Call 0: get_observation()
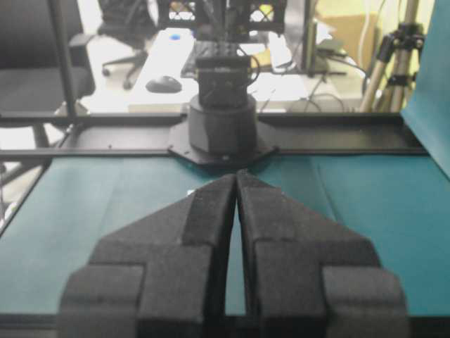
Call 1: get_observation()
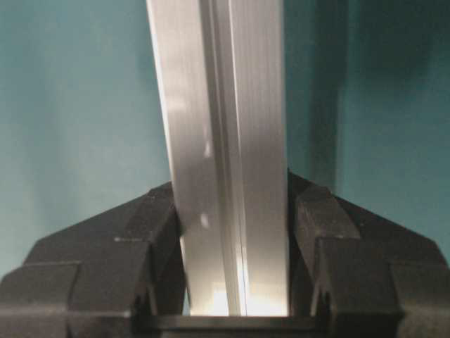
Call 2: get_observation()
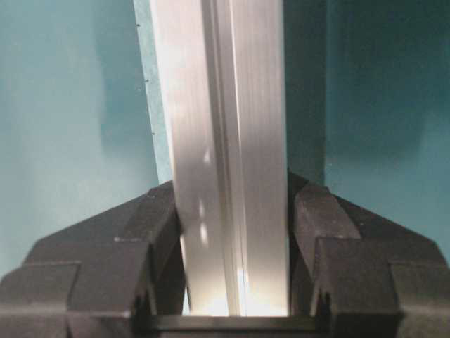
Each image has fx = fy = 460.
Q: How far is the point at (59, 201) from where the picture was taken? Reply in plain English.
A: The estimated depth of the point at (59, 201) from the camera is 18.1 centimetres.
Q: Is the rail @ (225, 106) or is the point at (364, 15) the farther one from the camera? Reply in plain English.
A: Between the rail @ (225, 106) and the point at (364, 15), the greater distance from the camera belongs to the point at (364, 15).
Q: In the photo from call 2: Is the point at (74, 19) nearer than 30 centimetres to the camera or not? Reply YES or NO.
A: YES
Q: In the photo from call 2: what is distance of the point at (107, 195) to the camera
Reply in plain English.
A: The photo places the point at (107, 195) at a depth of 18.0 centimetres.
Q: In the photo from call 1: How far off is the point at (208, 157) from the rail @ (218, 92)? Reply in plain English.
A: The actual distance between the rail @ (218, 92) and the point at (208, 157) is close to 1.6 centimetres.
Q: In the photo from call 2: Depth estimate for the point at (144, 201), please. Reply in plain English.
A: The point at (144, 201) has a depth from the camera of 11.5 centimetres.
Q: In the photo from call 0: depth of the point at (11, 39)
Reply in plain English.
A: The depth at the point at (11, 39) is 185.3 centimetres.
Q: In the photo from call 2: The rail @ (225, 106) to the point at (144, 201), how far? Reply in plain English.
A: The rail @ (225, 106) and the point at (144, 201) sit about 3.1 centimetres from each other.
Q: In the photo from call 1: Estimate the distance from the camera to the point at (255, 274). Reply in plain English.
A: Relative to the camera, the point at (255, 274) sits at a depth of 12.3 centimetres.
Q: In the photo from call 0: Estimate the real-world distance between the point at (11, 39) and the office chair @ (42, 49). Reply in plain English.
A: The office chair @ (42, 49) lies at a distance from the point at (11, 39) of about 12.1 centimetres.
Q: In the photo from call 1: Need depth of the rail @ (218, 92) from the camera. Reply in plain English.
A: As far as I can tell, the rail @ (218, 92) is 11.0 centimetres from the camera.
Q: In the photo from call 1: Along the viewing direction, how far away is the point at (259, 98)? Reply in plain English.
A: Seen from the camera, the point at (259, 98) lies at a depth of 10.7 centimetres.
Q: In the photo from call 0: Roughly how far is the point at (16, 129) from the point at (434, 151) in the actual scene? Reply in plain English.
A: A string stretched from the point at (16, 129) to the point at (434, 151) would measure 73.3 centimetres.
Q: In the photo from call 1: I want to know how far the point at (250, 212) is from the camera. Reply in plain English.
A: From the lens, the point at (250, 212) is about 11.7 centimetres away.
